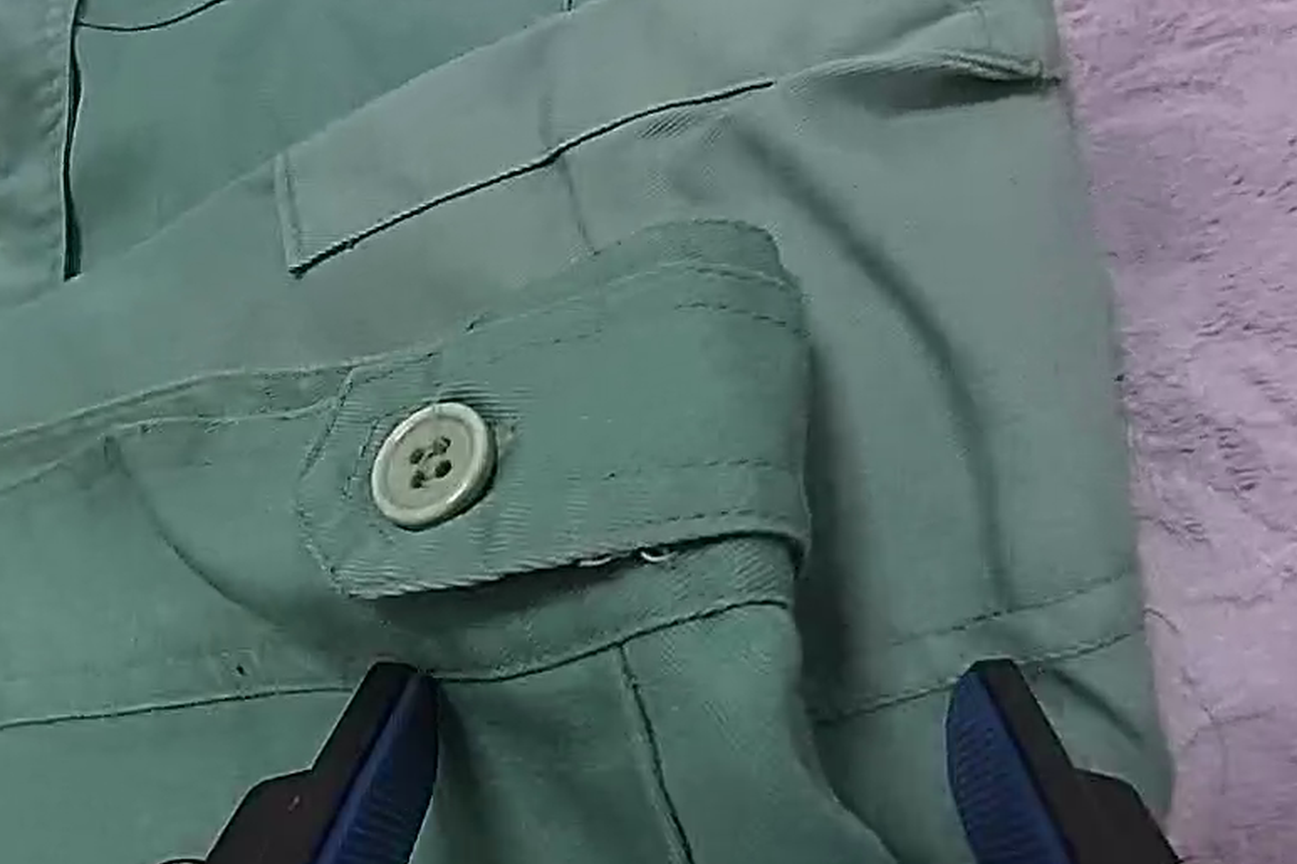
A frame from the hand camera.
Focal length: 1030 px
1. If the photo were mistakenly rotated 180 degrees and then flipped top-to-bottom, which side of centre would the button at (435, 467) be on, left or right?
right
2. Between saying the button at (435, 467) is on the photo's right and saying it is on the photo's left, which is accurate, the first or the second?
the second
